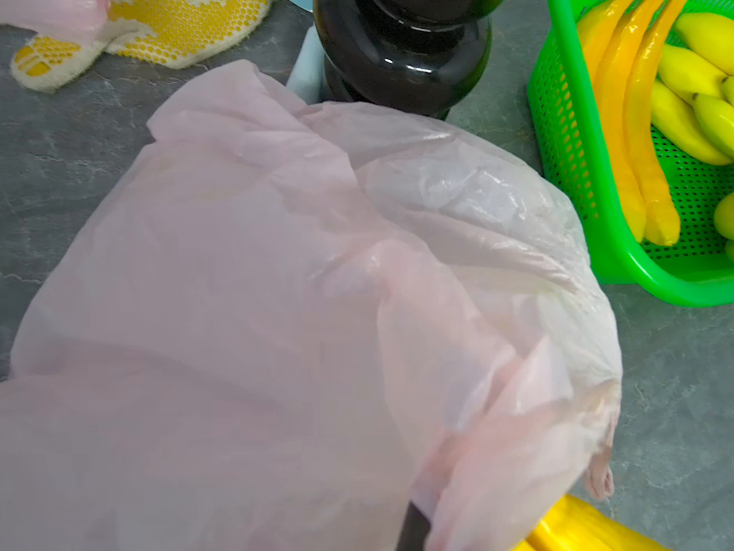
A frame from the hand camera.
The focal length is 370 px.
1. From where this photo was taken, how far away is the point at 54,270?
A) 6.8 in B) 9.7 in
B)
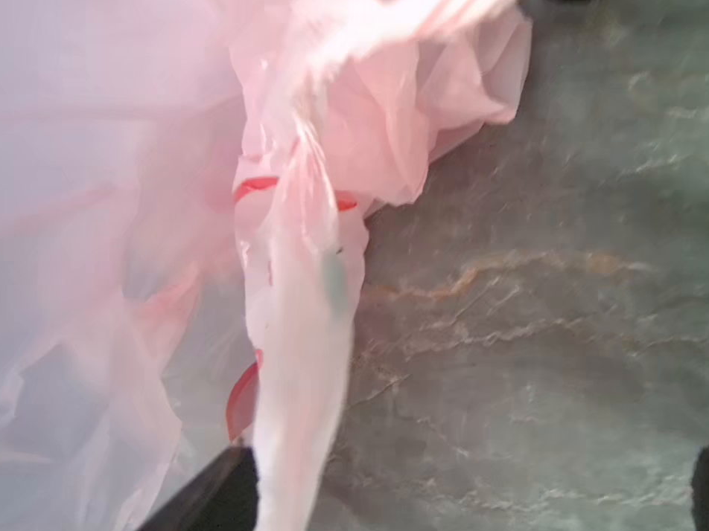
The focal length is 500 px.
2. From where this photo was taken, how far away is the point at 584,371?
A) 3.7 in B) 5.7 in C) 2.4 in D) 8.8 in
D)
